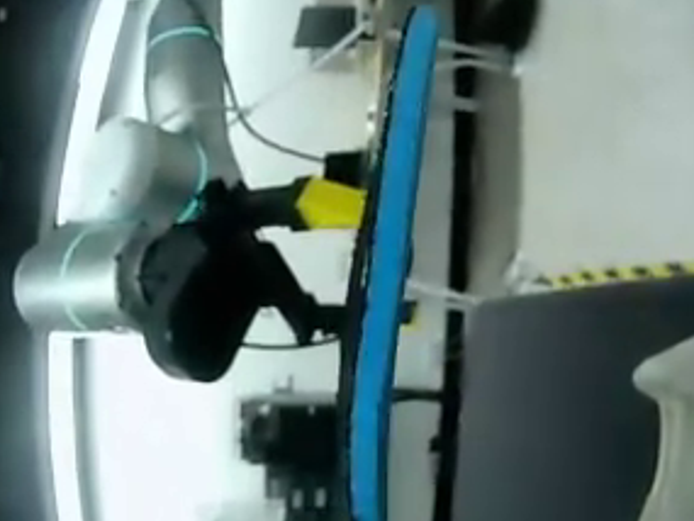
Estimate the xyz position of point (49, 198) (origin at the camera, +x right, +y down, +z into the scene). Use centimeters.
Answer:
(-176.9, -46.3, 272.9)

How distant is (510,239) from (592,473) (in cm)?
231.7

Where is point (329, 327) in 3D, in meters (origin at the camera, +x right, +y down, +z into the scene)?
(-0.012, 0.048, 0.370)

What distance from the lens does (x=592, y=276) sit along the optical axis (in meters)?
1.776

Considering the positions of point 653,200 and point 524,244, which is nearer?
point 653,200

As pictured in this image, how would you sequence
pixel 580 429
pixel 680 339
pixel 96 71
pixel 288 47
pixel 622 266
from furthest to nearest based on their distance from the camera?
pixel 288 47 > pixel 96 71 > pixel 622 266 > pixel 580 429 > pixel 680 339

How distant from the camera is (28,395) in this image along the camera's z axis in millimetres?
2624

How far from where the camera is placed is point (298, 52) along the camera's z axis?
129.70 inches

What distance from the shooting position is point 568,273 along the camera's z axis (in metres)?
1.968

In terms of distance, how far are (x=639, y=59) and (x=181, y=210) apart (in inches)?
67.13

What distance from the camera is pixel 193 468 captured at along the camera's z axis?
293.7cm

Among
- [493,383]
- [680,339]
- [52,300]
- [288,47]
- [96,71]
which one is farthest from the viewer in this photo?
[288,47]

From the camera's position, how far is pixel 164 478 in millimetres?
2924

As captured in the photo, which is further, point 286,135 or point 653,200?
point 286,135

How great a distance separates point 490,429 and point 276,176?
2681mm

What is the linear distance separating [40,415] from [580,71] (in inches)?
125.45

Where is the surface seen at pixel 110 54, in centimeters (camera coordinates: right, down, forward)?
(-156.8, -146.4, 303.2)

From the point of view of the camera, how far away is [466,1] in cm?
344.8

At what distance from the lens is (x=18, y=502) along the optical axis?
2.499m

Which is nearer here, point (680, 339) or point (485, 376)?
point (680, 339)

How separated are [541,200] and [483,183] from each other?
84.9 centimetres

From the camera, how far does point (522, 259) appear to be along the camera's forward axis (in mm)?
2449

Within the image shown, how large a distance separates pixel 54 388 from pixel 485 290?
8.338 feet
